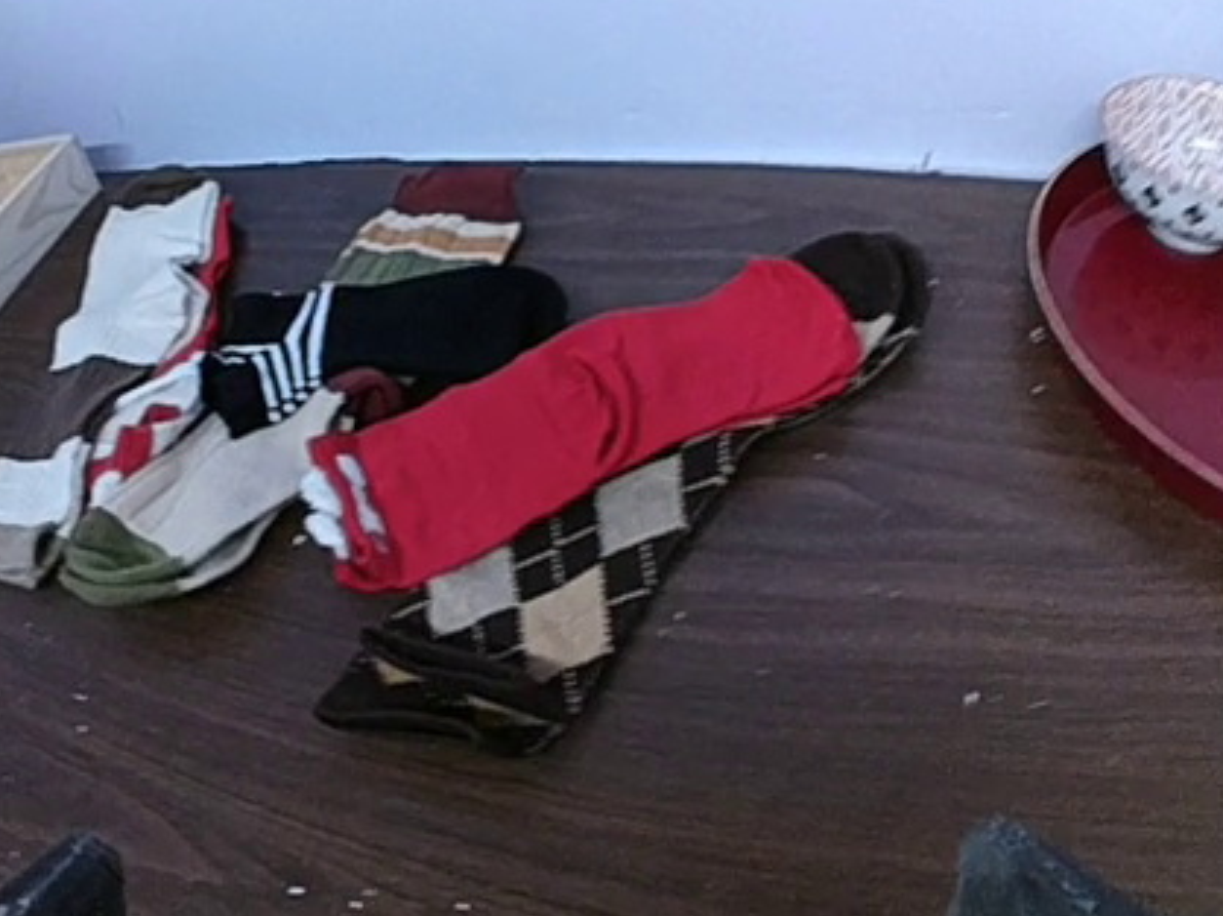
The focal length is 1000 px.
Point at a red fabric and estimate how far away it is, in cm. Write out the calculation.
Pixel: (627, 384)
Edge pixels: (342, 522), (844, 304)
Size in the image = √((844 − 342)² + (522 − 304)²) = 547 px
True size ≈ 22.3 cm
Depth = focal length × true size / size in the image = 1000 × 22.3 / 547 = 40.8 cm
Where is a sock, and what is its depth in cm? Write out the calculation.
Pixel: (446, 326)
Edge pixels: (203, 374), (556, 289)
Size in the image = √((556 − 203)² + (374 − 289)²) = 363 px
True size ≈ 17.3 cm
Depth = focal length × true size / size in the image = 1000 × 17.3 / 363 = 47.7 cm
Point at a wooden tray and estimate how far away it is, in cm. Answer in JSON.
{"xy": [1195, 349], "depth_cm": 38.2}
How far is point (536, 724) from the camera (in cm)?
31.0
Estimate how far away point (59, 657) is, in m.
0.372
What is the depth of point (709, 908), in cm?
26.3
